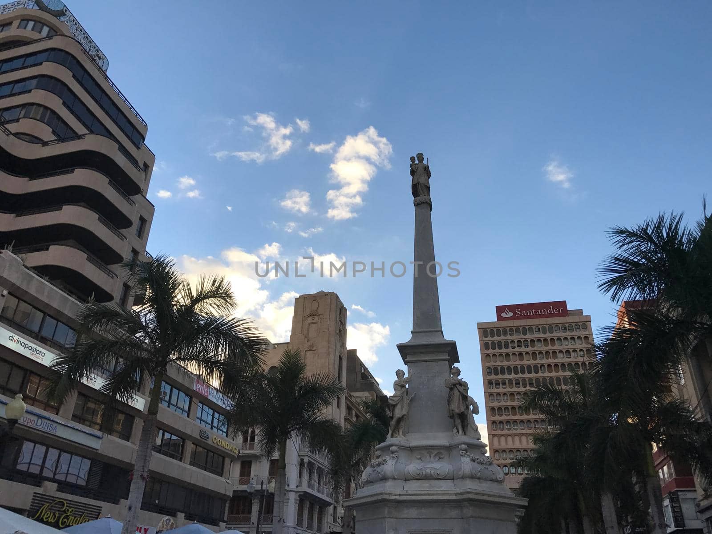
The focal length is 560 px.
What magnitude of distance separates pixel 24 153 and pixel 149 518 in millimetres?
24703

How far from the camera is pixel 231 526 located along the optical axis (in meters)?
51.2

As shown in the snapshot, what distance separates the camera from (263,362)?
1727cm

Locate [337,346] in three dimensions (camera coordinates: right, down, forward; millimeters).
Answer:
(-2243, 9475, 66250)

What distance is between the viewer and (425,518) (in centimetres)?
1322

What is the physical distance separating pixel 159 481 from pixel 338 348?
108ft

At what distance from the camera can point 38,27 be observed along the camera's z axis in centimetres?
4784

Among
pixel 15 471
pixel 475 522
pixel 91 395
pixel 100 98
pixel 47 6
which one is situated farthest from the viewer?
pixel 47 6

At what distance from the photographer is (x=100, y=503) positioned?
1170 inches

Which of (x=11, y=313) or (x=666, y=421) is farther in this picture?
(x=11, y=313)

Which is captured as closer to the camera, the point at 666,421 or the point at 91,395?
the point at 666,421

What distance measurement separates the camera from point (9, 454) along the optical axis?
82.4 ft

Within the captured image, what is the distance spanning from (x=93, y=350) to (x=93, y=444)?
53.7 ft

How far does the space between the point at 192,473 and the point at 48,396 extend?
26.1 metres

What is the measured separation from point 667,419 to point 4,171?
130 ft

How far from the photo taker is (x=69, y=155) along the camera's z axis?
124ft

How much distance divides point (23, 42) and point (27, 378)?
107ft

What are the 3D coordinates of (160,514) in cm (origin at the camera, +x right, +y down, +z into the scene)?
(-1237, 1570, 3541)

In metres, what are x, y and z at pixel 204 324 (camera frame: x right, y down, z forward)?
(-4.51, 1.70, 16.62)

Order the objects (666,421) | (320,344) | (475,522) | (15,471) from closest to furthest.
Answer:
(475,522), (666,421), (15,471), (320,344)

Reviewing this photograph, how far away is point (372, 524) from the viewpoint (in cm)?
1359

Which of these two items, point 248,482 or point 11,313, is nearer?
point 11,313

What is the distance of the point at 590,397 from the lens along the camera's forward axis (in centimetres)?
2530
